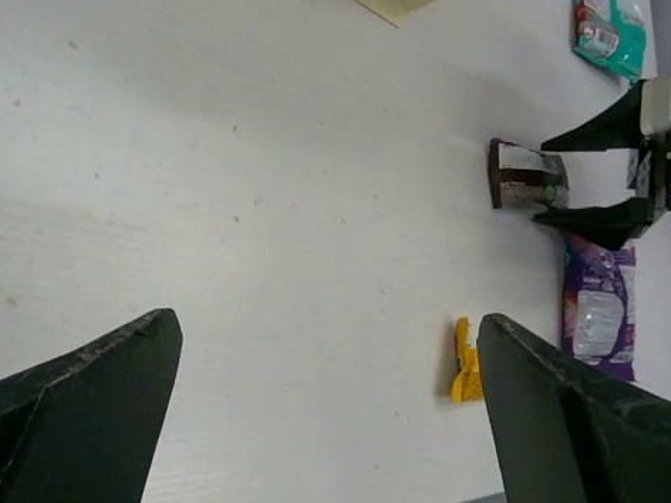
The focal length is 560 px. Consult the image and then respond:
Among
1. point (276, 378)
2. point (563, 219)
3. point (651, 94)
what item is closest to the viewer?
point (276, 378)

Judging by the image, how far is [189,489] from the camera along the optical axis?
0.951ft

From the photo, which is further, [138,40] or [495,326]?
[138,40]

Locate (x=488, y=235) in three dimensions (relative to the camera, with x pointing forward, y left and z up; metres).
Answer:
(0.481, -0.132, 0.014)

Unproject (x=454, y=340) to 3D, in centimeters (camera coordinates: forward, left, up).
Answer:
(43.5, -9.3, -7.0)

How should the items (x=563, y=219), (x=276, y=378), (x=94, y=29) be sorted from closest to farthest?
(x=94, y=29), (x=276, y=378), (x=563, y=219)

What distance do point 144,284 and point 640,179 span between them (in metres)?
0.393

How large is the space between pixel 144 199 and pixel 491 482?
34.2 centimetres

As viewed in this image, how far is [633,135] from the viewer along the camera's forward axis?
47.2 centimetres

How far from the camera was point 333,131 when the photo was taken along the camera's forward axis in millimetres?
386

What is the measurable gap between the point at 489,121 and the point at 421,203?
5.16 inches

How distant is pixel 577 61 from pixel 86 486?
2.207ft

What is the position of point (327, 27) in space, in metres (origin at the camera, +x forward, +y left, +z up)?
(0.396, 0.005, 0.158)

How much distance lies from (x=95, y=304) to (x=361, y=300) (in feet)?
0.567

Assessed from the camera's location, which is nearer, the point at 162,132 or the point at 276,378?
the point at 162,132

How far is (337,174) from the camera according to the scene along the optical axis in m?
0.382

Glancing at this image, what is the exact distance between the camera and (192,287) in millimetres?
306

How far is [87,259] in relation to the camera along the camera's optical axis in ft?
0.901

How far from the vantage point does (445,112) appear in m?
0.466

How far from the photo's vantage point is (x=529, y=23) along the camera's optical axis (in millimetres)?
573

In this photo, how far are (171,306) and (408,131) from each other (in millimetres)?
233

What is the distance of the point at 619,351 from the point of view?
1.827ft

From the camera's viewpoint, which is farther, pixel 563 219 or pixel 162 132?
pixel 563 219
